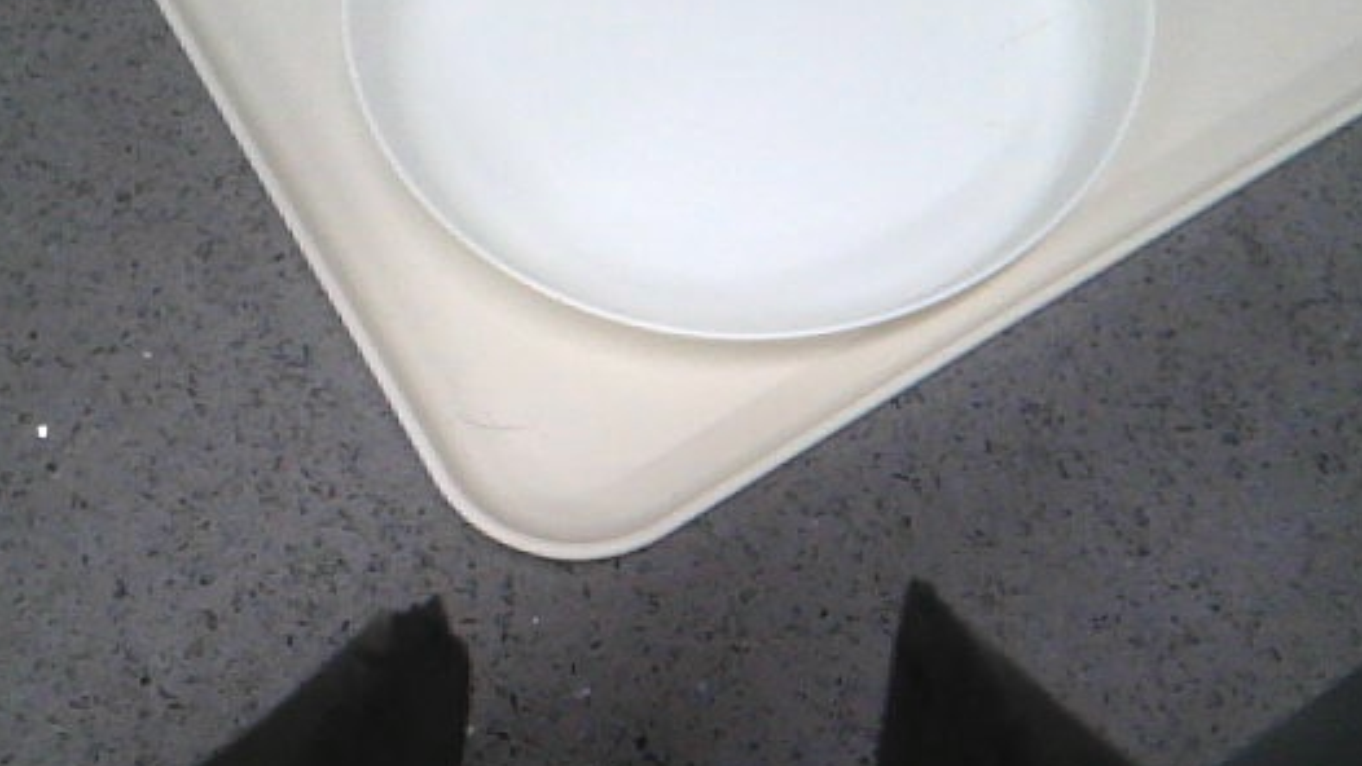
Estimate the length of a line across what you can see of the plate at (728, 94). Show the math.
Real size ≈ 17.5 cm
Edges: (358, 94), (1138, 94)
Size in the image = 1138 − 358 = 780 px
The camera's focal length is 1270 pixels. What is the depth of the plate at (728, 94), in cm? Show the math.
Depth = focal length × real size / size in the image = 1270 × 17.5 / 780 = 28.5 cm
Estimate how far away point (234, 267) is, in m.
0.29
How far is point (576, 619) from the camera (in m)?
0.26
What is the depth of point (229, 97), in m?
0.30
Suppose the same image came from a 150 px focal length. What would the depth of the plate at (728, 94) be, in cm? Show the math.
Depth = focal length × real size / size in the image = 150 × 17.5 / 780 = 3.4 cm
